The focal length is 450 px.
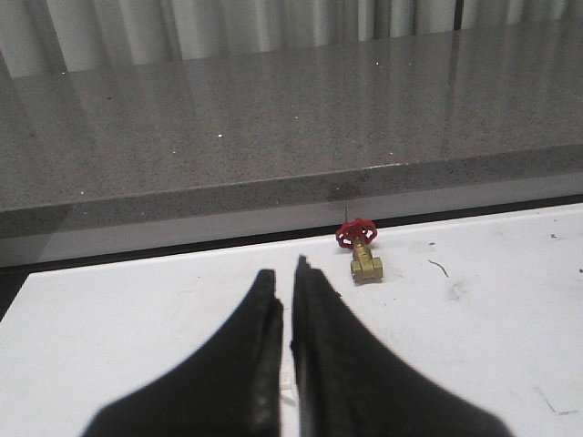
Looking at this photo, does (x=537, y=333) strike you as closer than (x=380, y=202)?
Yes

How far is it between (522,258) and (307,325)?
0.510 metres

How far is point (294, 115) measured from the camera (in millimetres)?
719

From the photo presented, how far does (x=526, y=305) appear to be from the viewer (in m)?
0.466

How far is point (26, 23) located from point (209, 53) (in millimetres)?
402

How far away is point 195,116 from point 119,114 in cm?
14.6

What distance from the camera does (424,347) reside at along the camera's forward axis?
43.3 cm

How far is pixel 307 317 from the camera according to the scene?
0.317 feet

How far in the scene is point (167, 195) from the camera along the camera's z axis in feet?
1.795

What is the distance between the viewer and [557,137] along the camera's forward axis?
0.573 m

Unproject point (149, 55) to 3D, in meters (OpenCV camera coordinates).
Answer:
(-0.334, -0.334, 1.055)

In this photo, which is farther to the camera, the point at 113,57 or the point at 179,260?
the point at 113,57

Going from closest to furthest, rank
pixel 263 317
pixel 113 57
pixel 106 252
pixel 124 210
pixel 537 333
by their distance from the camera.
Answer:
pixel 263 317 → pixel 537 333 → pixel 124 210 → pixel 106 252 → pixel 113 57

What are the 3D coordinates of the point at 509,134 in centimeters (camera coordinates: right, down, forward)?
(28.7, -8.5, 59.5)

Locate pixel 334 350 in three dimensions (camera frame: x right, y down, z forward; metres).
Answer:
(0.008, 0.027, 0.080)

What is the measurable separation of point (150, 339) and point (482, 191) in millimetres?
448

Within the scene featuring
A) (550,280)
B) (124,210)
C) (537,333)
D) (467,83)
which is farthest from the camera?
(467,83)

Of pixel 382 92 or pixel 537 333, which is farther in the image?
pixel 382 92

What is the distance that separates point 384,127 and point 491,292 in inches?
10.81

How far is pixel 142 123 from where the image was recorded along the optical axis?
2.440 ft

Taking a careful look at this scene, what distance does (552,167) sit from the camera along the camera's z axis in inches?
22.48

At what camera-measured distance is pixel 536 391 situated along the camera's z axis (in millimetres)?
383

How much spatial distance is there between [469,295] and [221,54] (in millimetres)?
834
